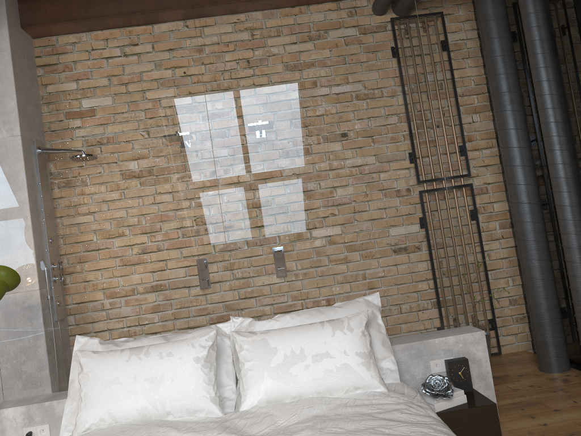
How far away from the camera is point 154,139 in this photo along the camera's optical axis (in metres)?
3.08

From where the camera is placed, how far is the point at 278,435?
6.48 feet

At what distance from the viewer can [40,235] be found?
301cm

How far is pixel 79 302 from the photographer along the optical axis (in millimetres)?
3000

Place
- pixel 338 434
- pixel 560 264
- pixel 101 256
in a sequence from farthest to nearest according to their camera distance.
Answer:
pixel 560 264 → pixel 101 256 → pixel 338 434

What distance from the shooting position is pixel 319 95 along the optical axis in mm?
3151

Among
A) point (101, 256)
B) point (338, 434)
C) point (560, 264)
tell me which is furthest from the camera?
point (560, 264)

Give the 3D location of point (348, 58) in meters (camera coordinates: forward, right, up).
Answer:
(3.17, 0.37, 1.00)

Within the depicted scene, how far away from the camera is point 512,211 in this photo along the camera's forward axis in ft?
12.0

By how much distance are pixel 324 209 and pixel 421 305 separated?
83cm

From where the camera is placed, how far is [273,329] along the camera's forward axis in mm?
2601

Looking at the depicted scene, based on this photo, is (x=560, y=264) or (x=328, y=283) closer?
(x=328, y=283)

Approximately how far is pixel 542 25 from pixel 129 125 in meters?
2.63

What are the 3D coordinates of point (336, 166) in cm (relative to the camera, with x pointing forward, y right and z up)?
(313, 28, 32)

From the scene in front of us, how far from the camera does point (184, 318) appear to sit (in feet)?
9.92

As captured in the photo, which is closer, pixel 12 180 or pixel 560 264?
pixel 12 180

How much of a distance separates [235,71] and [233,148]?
48 centimetres

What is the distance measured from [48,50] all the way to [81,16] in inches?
11.6

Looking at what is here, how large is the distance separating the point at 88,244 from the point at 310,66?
174 cm

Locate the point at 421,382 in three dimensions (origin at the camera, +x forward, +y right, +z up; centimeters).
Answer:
(286, 74, -94)

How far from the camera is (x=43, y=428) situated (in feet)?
8.99

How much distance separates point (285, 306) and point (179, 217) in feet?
2.76
